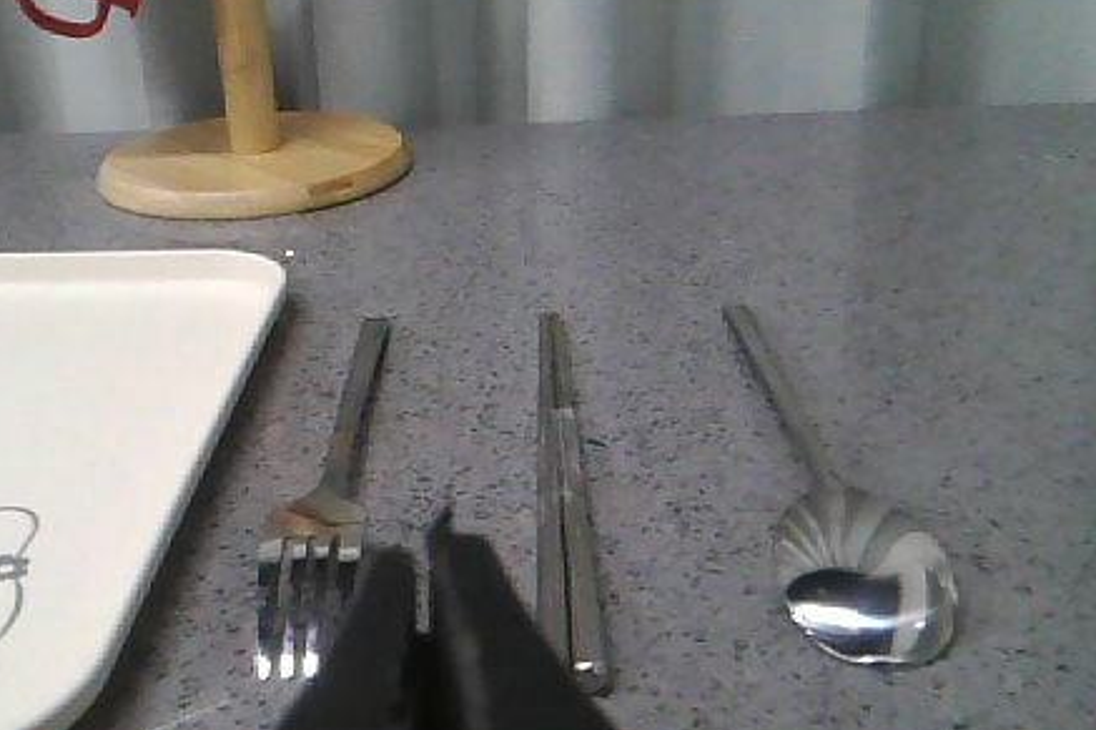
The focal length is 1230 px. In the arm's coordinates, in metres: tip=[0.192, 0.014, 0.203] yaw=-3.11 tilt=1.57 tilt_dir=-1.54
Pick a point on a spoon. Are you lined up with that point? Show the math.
Spoon: pixel (864, 578)
Spot straight below the gripper: below the picture
Error right in the picture ≈ 0.087 m
Error up in the picture ≈ 0.133 m
Picture right, in the arm's axes = (cos(yaw), sin(yaw)) = (cos(-3.11), sin(-3.11)) = (-1.000, -0.032)
Picture up, in the arm's axes = (-sin(yaw), cos(yaw)) = (0.032, -1.000)
Move = error right * picture right + error up * picture up = 0.087 * (-1.000, -0.032) + 0.133 * (0.032, -1.000) = (-0.083, -0.136) m
New position = tip + move = (0.192, 0.014) + (-0.083, -0.136) = (0.109, -0.122) m
Length of the move = sqrt((-0.083)^2 + (-0.136)^2) = 0.159 m
Lined up (within 0.02 m)? 0.159 >= 0.02, so no
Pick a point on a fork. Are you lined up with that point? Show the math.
Fork: pixel (307, 563)
Spot straight below the gripper: below the picture
Error right in the picture ≈ -0.033 m
Error up in the picture ≈ 0.132 m
Picture right, in the arm's axes = (cos(yaw), sin(yaw)) = (cos(-3.11), sin(-3.11)) = (-1.000, -0.032)
Picture up, in the arm's axes = (-sin(yaw), cos(yaw)) = (0.032, -1.000)
Move = error right * picture right + error up * picture up = -0.033 * (-1.000, -0.032) + 0.132 * (0.032, -1.000) = (0.037, -0.131) m
New position = tip + move = (0.192, 0.014) + (0.037, -0.131) = (0.229, -0.117) m
Length of the move = sqrt(0.037^2 + (-0.131)^2) = 0.136 m
Lined up (within 0.02 m)? 0.136 >= 0.02, so no
